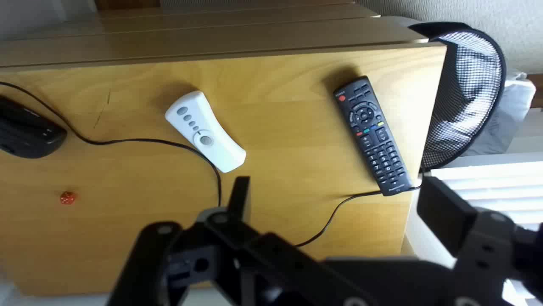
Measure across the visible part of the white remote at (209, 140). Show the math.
Actual size ≈ 12.8 cm
Endpoints: (179, 98), (231, 170)
Apparent size = √((231 - 179)² + (170 - 98)²) = 89 px
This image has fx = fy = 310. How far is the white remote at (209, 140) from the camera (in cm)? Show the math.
Depth = focal length · actual size / apparent size = 310 · 12.8 / 89 = 44.6 cm
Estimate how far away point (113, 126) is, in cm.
46.4
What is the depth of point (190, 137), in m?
0.436
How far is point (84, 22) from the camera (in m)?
0.802
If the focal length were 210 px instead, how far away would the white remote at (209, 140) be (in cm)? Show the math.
Depth = focal length · actual size / apparent size = 210 · 12.8 / 89 = 30.2 cm
